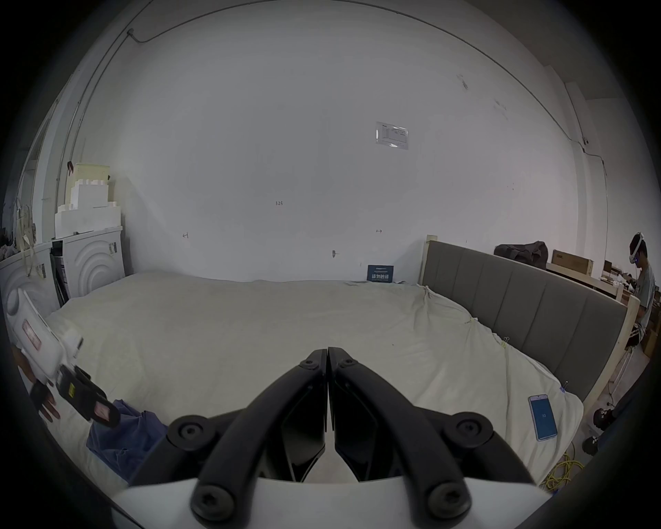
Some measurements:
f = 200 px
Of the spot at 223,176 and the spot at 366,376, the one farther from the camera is the spot at 223,176.
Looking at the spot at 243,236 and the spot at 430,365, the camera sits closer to the spot at 430,365.
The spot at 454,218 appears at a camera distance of 1216 mm.
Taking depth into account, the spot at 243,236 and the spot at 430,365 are 1130 mm apart.
